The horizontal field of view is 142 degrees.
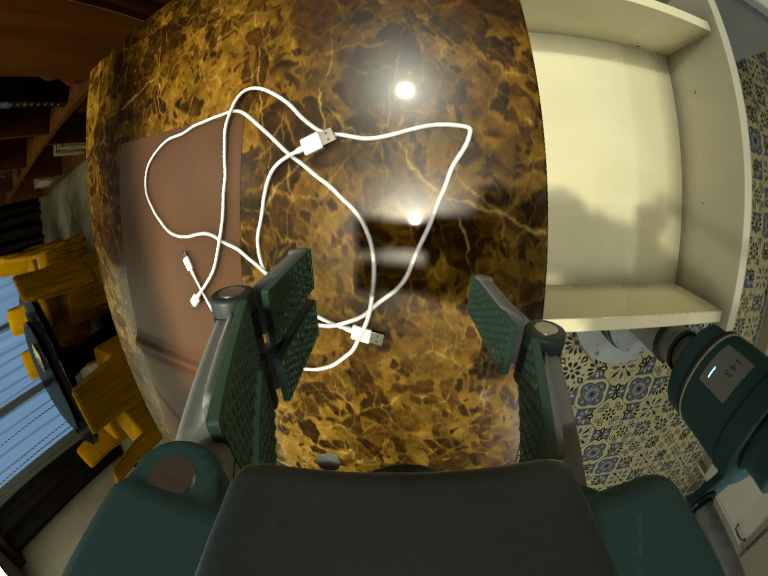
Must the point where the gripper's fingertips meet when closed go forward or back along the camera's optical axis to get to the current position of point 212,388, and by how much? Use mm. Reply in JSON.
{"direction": "back", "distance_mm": 111}

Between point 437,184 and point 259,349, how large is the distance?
0.188m

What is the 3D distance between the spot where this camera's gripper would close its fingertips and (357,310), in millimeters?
119

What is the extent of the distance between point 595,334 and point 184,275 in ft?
4.603

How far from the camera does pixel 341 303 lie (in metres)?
0.292

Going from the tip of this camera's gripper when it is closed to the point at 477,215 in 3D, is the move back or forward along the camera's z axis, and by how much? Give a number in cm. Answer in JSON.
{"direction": "forward", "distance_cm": 6.5}

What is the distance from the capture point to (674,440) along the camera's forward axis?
1.175 metres

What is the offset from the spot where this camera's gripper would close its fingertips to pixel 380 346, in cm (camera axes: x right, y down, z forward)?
(-0.8, 4.6, 12.1)

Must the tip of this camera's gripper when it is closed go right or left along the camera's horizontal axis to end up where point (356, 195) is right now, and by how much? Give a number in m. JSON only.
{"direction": "left", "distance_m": 0.028}

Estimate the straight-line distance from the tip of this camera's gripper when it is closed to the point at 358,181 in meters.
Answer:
0.131

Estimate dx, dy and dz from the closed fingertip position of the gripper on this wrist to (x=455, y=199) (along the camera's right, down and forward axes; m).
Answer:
(0.053, -0.083, 0.065)

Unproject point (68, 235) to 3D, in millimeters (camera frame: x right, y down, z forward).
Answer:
(-3068, -510, 1858)

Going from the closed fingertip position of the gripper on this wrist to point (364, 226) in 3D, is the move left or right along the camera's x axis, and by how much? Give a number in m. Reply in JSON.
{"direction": "left", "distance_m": 0.021}

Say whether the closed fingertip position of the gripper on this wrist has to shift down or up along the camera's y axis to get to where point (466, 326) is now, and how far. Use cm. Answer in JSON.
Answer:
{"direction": "down", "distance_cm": 2.4}

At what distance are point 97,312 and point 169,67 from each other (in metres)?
2.448

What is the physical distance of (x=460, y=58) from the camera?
0.662 feet

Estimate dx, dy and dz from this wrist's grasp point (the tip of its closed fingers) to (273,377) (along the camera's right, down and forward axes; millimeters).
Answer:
(-61, 34, -30)

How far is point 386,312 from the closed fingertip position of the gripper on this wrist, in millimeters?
110

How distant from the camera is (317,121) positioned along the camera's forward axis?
0.244 m

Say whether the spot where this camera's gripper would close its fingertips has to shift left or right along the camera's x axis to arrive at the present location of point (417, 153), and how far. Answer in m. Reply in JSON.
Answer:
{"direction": "right", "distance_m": 0.023}
